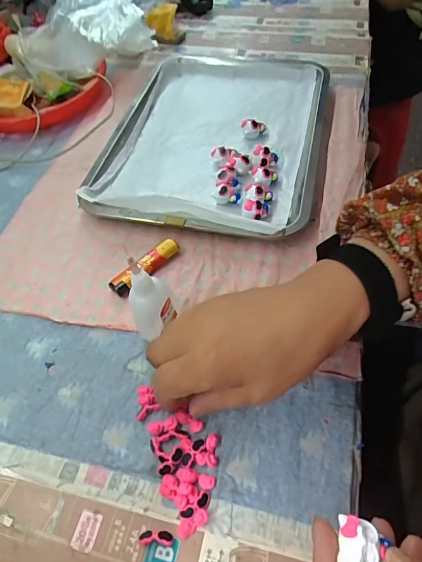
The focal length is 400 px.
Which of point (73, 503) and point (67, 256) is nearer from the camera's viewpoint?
point (73, 503)

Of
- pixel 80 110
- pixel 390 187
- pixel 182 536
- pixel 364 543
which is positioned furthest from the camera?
pixel 80 110

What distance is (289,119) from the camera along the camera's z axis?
1.719 ft

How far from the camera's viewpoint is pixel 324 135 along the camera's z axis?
488 mm

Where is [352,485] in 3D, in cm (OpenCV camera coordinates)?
(10.1, 14.7, 28.3)

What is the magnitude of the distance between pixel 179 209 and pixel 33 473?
0.272 meters

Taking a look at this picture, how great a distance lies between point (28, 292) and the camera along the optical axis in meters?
0.399

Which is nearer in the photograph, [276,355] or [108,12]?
[276,355]

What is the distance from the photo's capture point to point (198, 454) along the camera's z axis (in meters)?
0.295

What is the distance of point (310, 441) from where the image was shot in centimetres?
30.2

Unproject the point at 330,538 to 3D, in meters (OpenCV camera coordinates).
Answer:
(0.067, 0.144, 0.221)

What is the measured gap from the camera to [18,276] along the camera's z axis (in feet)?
1.354

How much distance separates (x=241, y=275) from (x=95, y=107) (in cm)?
35.0

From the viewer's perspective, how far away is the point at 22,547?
27.4 cm

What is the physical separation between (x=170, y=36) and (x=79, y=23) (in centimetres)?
15.8

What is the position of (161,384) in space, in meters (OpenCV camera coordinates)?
(-0.034, 0.070, 0.270)

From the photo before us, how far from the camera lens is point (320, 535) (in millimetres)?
223

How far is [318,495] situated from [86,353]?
0.222m

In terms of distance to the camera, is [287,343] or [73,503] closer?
[287,343]

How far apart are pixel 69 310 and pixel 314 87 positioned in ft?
1.445

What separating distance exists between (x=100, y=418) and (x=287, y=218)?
27.4 cm

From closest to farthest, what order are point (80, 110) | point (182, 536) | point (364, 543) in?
point (364, 543) < point (182, 536) < point (80, 110)

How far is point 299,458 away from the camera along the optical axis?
0.295m
